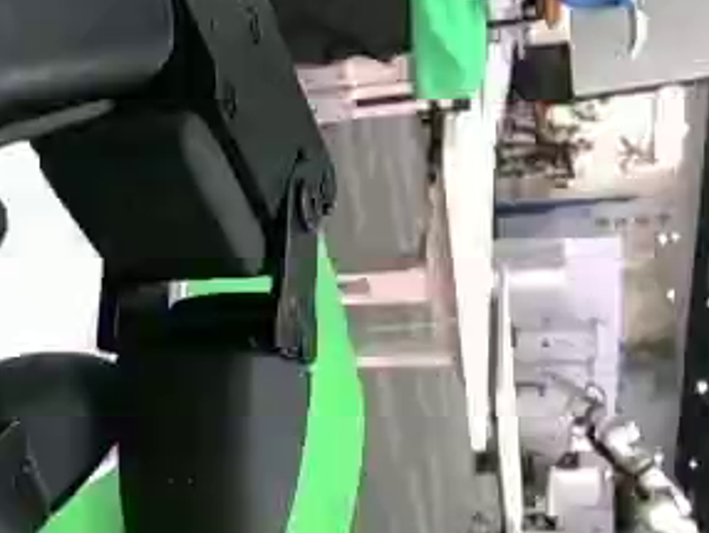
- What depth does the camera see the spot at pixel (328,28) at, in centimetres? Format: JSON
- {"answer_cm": 112.8}
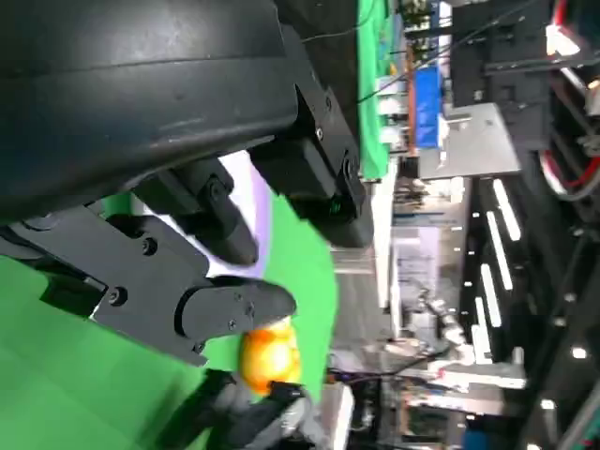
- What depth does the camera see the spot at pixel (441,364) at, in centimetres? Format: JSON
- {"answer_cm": 256.9}
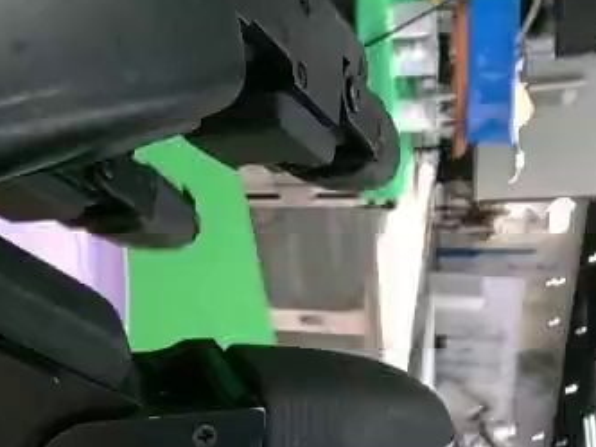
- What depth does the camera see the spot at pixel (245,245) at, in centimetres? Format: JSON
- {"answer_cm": 66.9}
